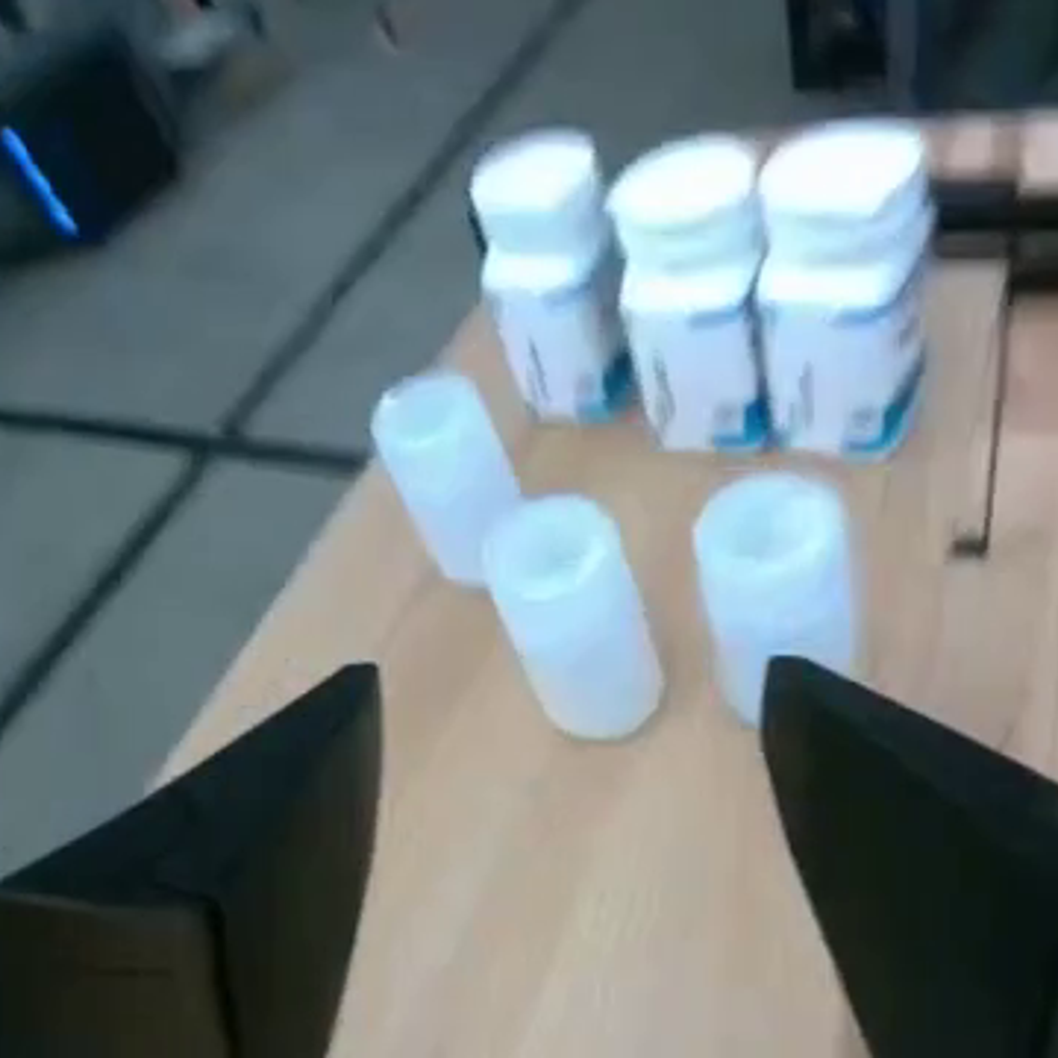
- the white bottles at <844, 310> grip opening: 0.042 meters
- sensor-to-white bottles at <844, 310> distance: 0.246 meters
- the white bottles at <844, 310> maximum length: 0.090 meters
